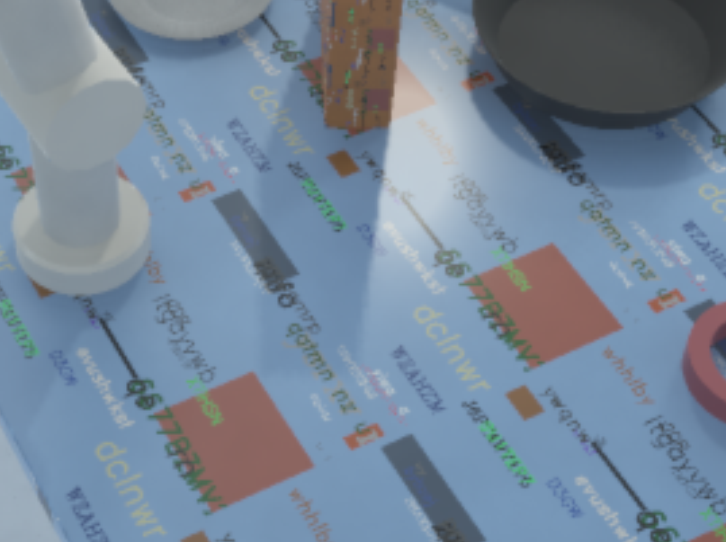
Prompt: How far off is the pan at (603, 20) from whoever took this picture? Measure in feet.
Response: 5.2 feet.

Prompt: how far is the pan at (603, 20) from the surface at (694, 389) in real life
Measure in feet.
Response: 1.3 feet.

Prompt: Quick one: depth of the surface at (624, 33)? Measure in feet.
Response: 5.1 feet.

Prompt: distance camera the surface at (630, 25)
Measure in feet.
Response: 5.2 feet.

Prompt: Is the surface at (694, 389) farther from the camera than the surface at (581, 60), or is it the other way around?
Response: The surface at (581, 60).

